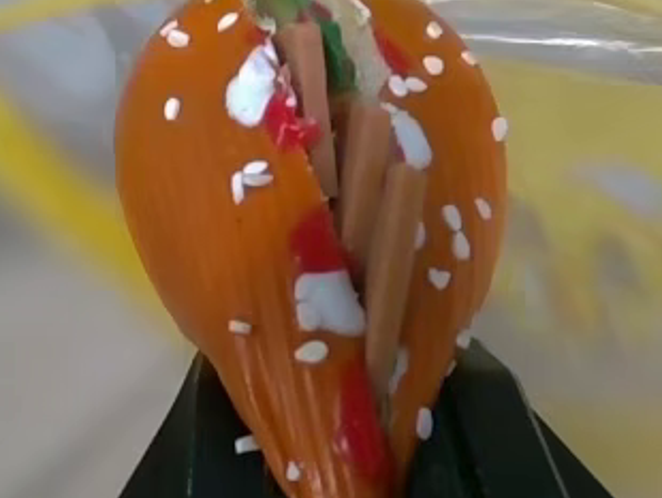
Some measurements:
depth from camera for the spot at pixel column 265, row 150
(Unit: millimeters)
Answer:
About 70 mm from the camera.
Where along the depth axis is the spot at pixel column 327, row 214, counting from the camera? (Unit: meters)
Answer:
The spot at pixel column 327, row 214 sits about 0.069 m away.
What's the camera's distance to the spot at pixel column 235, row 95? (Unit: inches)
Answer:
I'd estimate 2.9 in.
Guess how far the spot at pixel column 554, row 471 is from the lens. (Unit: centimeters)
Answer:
Roughly 6.6 cm from the viewpoint.
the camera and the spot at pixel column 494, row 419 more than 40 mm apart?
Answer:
yes
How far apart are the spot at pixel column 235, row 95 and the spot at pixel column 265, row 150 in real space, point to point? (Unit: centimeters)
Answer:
About 0.7 cm apart.
